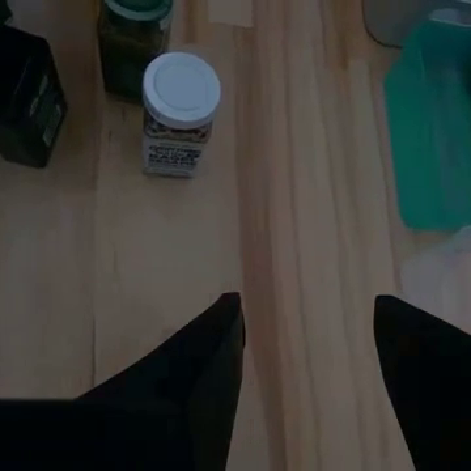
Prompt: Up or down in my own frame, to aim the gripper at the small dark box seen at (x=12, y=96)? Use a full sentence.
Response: To aim directly at the small dark box seen at (x=12, y=96), the end effector must shift, in its own frame, up.

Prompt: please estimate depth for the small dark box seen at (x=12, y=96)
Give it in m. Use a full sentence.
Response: The z-distance from the camera to the small dark box seen at (x=12, y=96) is 0.241 m.

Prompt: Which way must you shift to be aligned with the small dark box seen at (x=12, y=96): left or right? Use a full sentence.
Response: The lateral correction needed for the small dark box seen at (x=12, y=96) is to the left.

